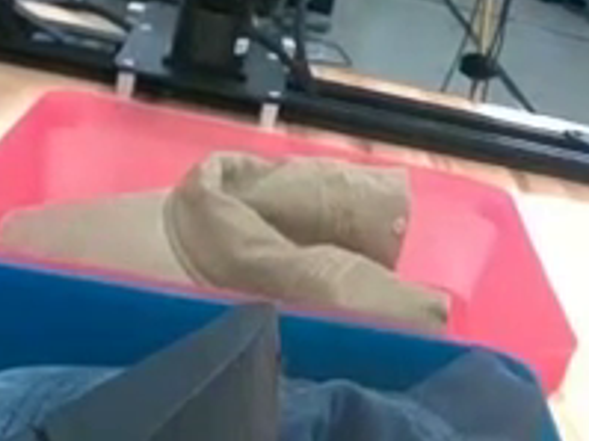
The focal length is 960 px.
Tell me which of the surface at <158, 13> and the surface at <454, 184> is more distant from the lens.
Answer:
surface at <158, 13>
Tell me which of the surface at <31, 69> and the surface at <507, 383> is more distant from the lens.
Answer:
surface at <31, 69>
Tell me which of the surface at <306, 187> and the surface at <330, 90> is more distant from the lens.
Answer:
surface at <330, 90>
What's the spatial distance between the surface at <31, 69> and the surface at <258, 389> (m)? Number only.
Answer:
0.694
